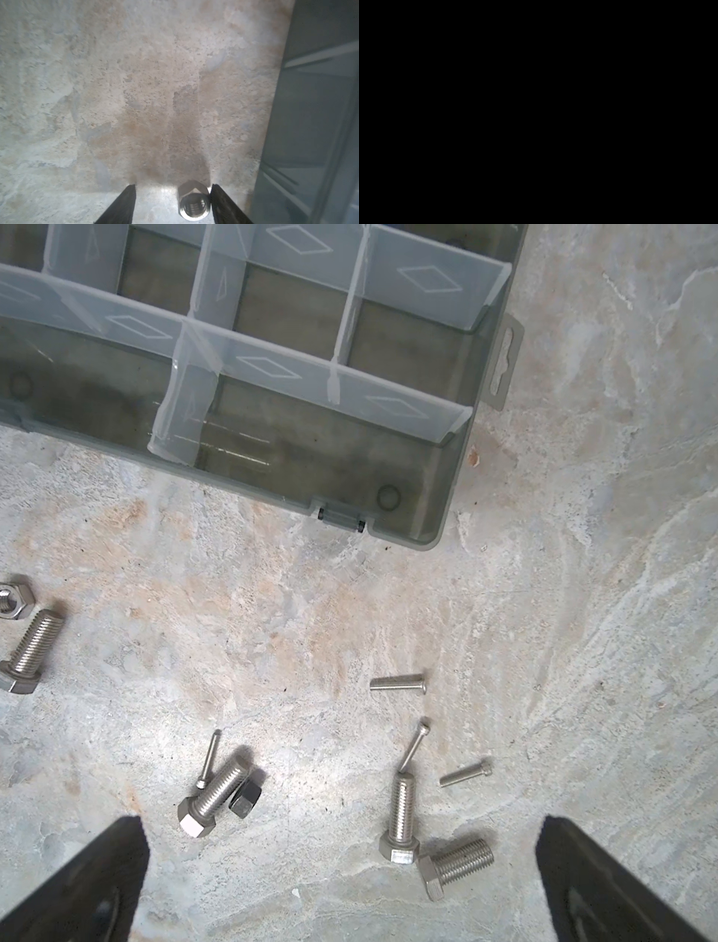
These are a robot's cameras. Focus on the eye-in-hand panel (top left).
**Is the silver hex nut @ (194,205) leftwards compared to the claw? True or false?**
false

